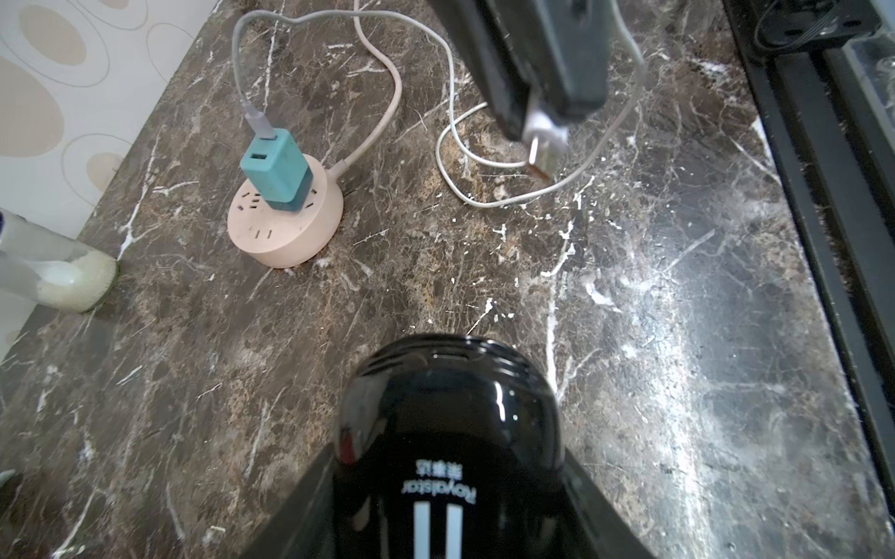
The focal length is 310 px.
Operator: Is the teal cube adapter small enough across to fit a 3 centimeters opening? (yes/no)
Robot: No
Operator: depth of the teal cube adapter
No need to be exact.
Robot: 23 centimeters
